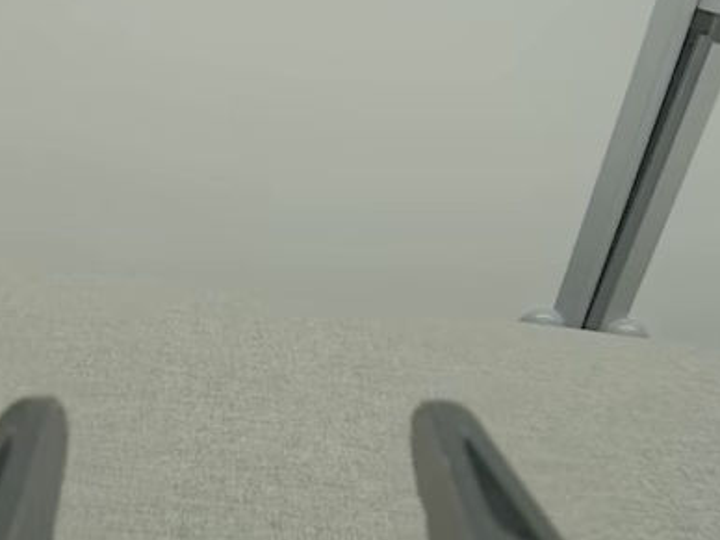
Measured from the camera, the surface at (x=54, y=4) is 66.8 cm away.
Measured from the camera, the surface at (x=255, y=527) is 28.1 cm away.
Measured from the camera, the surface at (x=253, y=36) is 68.6 cm away.
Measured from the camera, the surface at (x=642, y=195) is 77.2 cm away.
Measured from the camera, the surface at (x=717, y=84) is 72.7 cm away.
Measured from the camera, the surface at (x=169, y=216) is 74.0 cm away.
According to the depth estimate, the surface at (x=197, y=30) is 68.3 cm from the camera.
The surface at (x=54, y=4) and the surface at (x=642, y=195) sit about 48.3 cm from each other.
